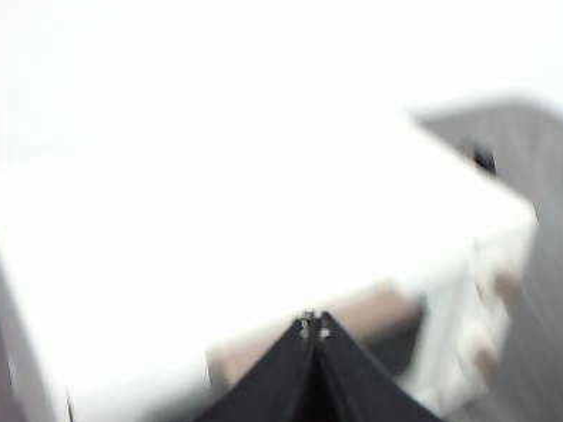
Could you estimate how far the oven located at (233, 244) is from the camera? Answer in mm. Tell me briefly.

The estimated depth of the oven located at (233, 244) from the camera is 423 millimeters.

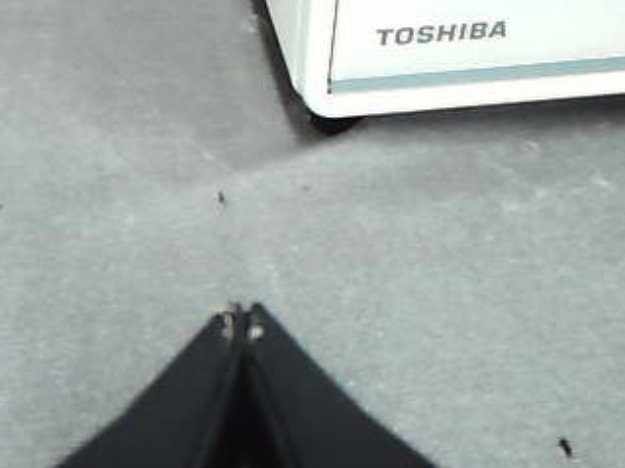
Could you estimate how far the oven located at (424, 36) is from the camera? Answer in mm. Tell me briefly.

The estimated depth of the oven located at (424, 36) from the camera is 271 millimeters.

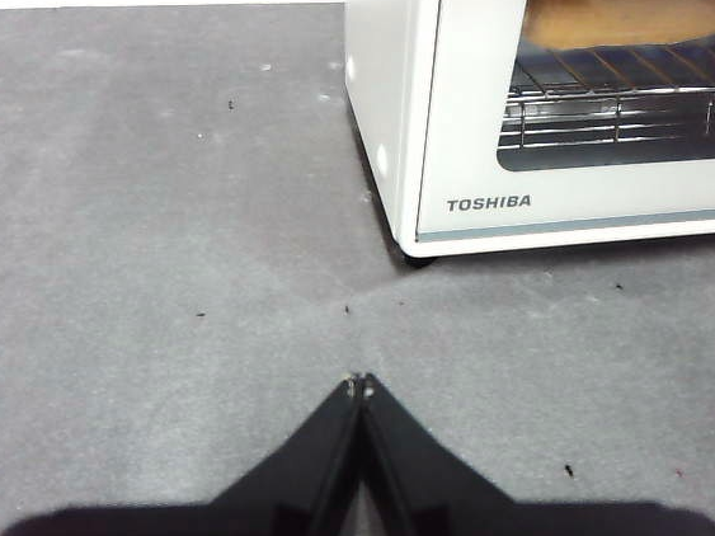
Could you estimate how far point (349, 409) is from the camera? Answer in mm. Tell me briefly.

The estimated depth of point (349, 409) from the camera is 108 millimeters.

